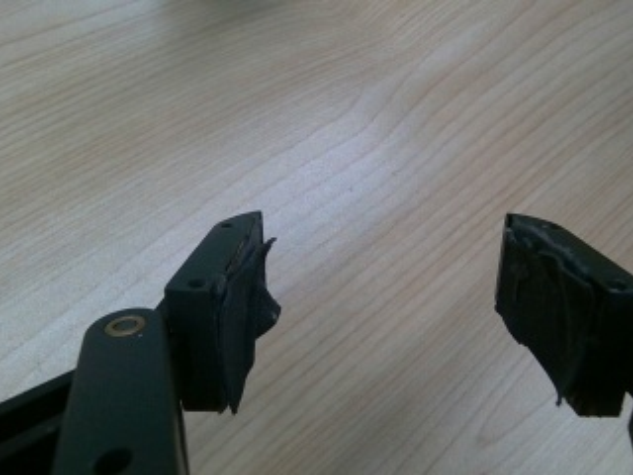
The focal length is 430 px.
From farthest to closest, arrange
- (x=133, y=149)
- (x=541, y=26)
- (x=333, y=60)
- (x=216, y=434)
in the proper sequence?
(x=541, y=26), (x=333, y=60), (x=133, y=149), (x=216, y=434)

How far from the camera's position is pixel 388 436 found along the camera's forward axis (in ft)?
0.467

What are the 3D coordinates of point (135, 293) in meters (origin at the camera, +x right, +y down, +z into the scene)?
(-0.059, 0.019, 0.144)

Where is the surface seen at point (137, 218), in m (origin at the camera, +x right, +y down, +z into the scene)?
(-0.061, -0.006, 0.151)

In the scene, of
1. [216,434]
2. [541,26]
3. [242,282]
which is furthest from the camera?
[541,26]

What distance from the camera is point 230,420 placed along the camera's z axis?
0.452 ft

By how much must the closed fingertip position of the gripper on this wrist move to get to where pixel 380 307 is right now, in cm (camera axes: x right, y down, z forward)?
(0.7, 2.3, 4.3)

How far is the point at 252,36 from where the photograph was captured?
0.577ft

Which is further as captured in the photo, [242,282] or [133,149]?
[133,149]

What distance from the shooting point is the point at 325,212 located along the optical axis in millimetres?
160

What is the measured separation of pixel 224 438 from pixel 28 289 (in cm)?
7.8

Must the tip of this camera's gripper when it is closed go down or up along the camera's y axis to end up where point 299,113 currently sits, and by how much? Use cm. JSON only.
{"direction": "up", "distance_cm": 5.1}

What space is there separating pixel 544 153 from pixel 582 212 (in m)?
0.030

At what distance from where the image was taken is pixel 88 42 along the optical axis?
0.166 meters

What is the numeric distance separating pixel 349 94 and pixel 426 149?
39mm

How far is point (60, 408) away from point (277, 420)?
0.083 metres

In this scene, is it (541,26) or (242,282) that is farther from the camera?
(541,26)

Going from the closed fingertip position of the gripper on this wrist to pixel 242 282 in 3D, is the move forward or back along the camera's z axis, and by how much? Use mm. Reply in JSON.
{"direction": "back", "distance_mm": 23}

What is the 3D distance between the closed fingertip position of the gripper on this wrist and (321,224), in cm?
5.0

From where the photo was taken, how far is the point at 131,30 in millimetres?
169

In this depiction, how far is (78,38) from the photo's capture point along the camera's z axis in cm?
16.6

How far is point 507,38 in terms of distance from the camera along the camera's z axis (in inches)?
7.63

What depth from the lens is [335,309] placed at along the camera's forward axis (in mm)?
151

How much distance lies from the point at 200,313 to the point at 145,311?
0.010 meters

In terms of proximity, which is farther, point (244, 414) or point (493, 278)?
point (493, 278)

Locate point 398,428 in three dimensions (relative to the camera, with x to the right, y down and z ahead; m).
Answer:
(0.028, 0.065, 0.143)

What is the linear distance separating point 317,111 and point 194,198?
0.192 feet
